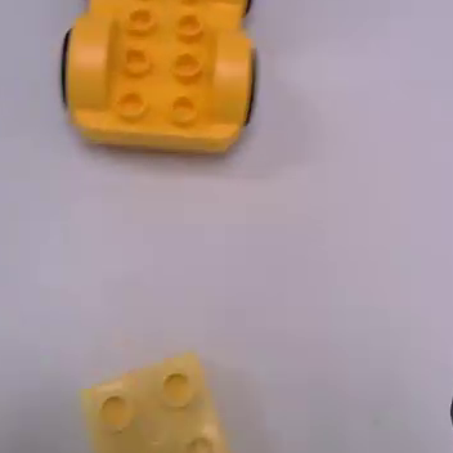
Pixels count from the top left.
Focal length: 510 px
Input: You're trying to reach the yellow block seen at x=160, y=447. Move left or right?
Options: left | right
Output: left
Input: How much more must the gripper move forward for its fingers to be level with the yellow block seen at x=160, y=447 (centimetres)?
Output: 1.5 centimetres
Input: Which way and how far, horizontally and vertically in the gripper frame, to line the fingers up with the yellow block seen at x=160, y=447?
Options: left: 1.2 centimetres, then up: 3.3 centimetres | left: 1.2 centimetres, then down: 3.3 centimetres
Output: left: 1.2 centimetres, then down: 3.3 centimetres
